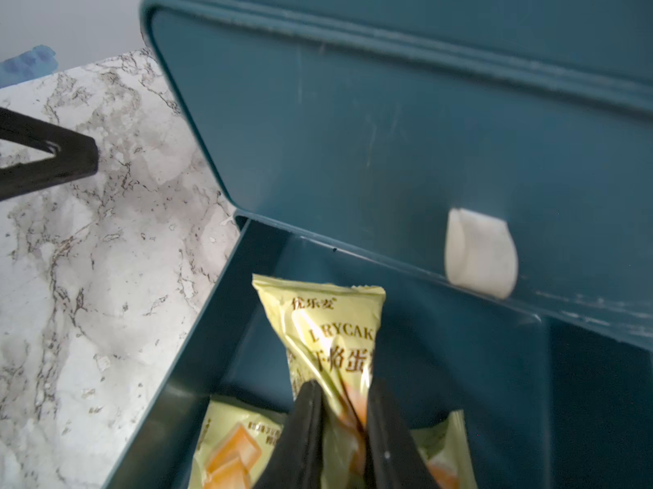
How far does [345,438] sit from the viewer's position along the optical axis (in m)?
0.076

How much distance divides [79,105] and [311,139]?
339 mm

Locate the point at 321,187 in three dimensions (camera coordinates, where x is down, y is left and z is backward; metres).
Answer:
(-0.018, 0.001, -0.094)

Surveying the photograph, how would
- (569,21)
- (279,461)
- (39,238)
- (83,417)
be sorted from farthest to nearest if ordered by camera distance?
1. (39,238)
2. (83,417)
3. (279,461)
4. (569,21)

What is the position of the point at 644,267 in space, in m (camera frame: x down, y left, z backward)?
(0.006, -0.086, -0.071)

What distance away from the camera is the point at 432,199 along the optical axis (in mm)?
80

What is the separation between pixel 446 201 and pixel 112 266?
8.72 inches

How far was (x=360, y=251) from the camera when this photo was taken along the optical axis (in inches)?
4.52

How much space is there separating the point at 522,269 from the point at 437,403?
0.101m

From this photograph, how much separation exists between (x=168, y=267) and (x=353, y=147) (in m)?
0.174

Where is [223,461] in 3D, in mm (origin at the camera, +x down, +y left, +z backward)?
(92, 47, -127)

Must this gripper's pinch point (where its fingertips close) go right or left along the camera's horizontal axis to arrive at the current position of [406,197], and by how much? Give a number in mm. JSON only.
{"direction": "right", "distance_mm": 21}

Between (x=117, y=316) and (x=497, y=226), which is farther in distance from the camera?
(x=117, y=316)

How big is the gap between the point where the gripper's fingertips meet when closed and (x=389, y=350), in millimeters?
81

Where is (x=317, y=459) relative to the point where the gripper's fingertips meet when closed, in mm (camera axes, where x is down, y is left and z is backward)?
(2, 6, 24)

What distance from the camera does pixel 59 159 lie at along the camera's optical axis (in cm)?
12.0

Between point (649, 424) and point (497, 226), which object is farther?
point (649, 424)

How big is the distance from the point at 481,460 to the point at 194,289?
194mm

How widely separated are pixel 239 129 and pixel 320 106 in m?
0.030

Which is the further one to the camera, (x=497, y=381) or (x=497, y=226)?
(x=497, y=381)

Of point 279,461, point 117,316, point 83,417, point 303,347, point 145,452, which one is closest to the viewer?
point 279,461

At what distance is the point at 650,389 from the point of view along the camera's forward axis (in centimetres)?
10.3

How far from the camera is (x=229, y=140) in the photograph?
3.61 inches

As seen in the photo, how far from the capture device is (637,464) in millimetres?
101

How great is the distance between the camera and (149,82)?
1.011 feet

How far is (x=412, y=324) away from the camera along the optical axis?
0.575ft

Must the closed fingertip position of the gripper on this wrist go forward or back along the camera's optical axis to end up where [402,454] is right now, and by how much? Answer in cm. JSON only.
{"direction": "back", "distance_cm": 3.1}
